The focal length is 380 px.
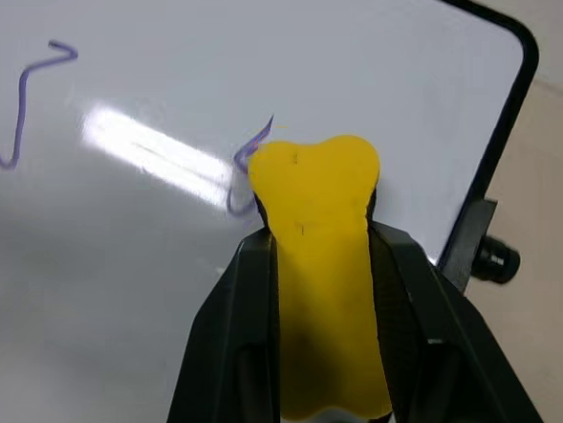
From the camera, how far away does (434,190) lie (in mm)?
119

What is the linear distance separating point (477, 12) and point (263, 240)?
0.114 metres

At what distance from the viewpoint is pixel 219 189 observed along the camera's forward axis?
12.5 cm

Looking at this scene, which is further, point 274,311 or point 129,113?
point 129,113

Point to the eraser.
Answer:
(321, 263)

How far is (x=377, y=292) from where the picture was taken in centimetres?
8.9

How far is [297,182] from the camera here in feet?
0.343

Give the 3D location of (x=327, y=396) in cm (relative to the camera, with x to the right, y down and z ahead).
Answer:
(1.1, 4.4, 9.0)

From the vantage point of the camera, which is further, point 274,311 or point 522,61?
point 522,61

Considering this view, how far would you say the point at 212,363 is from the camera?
0.061 metres

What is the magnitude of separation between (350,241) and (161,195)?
6.4cm

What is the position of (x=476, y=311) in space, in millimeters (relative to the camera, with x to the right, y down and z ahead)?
(36, 18, 69)

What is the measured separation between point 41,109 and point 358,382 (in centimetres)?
13.4

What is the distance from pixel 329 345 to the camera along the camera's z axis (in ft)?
0.303

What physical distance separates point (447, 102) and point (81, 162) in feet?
0.411

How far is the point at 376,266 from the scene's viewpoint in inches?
3.58

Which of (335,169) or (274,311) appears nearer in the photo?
(274,311)

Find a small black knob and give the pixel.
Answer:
(493, 259)

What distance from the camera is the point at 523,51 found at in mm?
129
